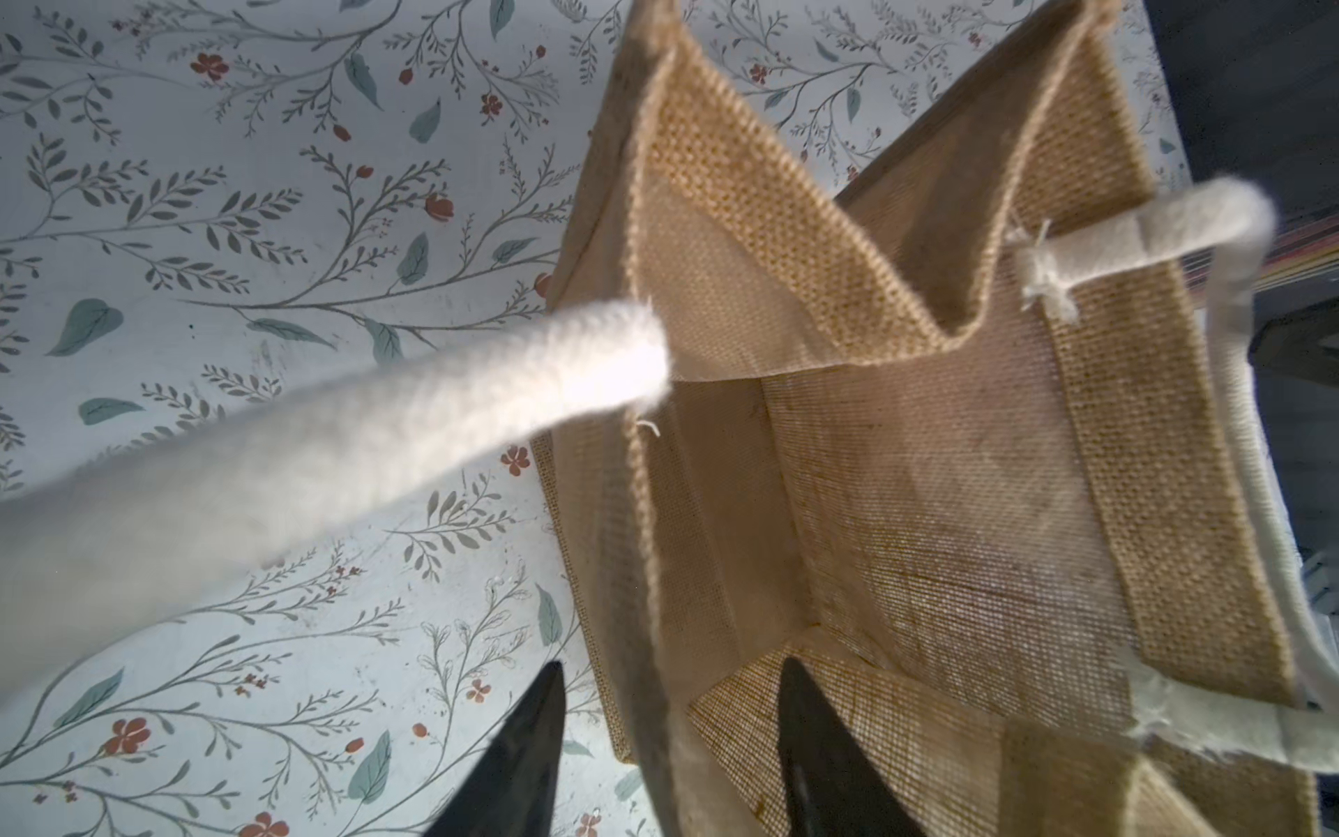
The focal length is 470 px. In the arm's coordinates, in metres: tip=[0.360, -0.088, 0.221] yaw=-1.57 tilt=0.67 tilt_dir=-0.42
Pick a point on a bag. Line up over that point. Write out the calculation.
Bag: at (923, 492)
Where the gripper would land: (565, 551)
Error right in the picture ≈ 0.135 m
Error up in the picture ≈ 0.034 m
Picture right, in the arm's axes = (cos(yaw), sin(yaw)) = (cos(-1.57), sin(-1.57)) = (0.001, -1.000)
Picture up, in the arm's axes = (-sin(yaw), cos(yaw)) = (1.000, 0.001)
Move = error right × picture right + error up × picture up = 0.135 × (0.001, -1.000) + 0.034 × (1.000, 0.001) = (0.034, -0.135) m
Goal = tip + move = (0.360, -0.088) + (0.034, -0.135) = (0.394, -0.223) m
Distance to move = √(0.034² + (-0.135)²) = 0.139 m
Lined up before the move (within 0.02 m)? 0.139 ≥ 0.02, so no
